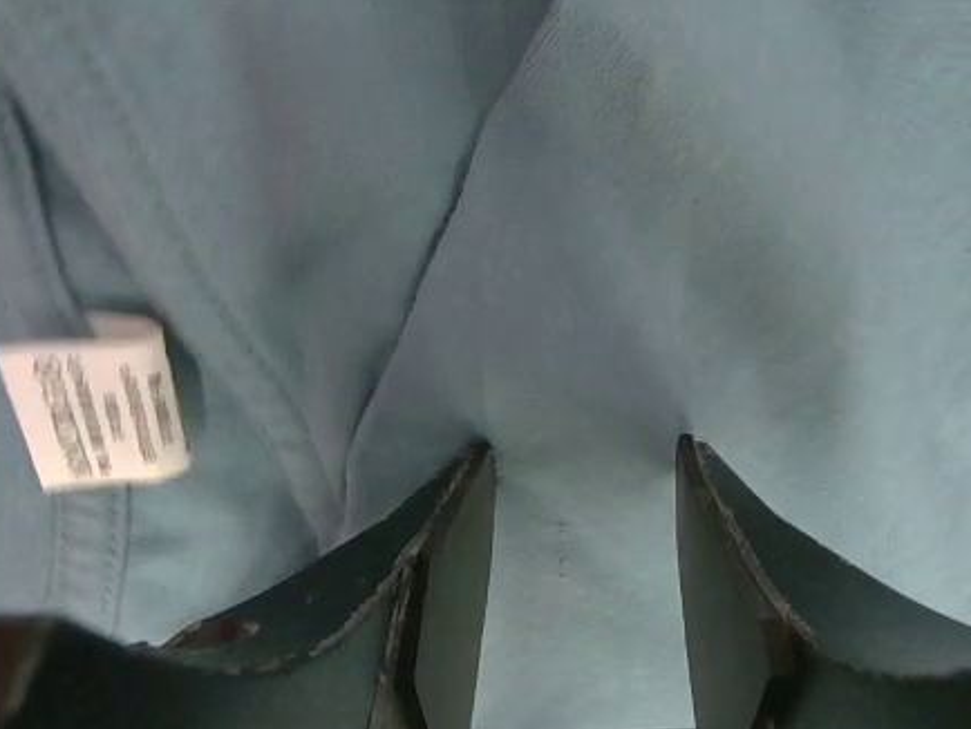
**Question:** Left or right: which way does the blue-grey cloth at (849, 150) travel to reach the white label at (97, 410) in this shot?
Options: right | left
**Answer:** left

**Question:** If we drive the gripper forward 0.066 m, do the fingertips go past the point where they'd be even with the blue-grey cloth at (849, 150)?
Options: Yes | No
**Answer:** Yes

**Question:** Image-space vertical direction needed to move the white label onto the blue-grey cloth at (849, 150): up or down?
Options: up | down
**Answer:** up

